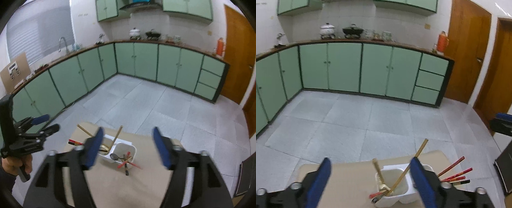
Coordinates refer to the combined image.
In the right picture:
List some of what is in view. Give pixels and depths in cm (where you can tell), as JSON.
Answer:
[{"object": "utensils", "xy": [398, 182], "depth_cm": 26.3}, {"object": "white holder", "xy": [400, 195]}]

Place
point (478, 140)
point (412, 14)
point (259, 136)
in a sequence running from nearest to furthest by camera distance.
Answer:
1. point (259, 136)
2. point (478, 140)
3. point (412, 14)

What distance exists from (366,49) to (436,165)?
146.8cm

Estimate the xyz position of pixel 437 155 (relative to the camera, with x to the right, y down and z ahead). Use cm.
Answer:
(22.7, 20.3, 48.6)

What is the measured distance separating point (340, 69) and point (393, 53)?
727 mm

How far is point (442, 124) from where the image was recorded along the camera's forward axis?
5.194 feet

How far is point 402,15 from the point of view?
170.2 centimetres

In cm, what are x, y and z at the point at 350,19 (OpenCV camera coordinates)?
(-47.9, -137.3, 175.1)

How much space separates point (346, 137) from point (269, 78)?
109.1 centimetres

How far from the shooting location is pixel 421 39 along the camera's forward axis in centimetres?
188.6

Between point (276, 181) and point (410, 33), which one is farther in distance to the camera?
point (410, 33)

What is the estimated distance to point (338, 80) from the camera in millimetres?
1747

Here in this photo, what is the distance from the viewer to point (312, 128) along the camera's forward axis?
116.8cm

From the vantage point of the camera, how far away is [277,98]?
119.9 cm

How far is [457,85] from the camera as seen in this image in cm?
221.4

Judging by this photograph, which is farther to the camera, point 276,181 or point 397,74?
point 397,74

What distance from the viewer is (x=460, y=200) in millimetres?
58

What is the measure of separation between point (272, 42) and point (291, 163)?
185.1 centimetres
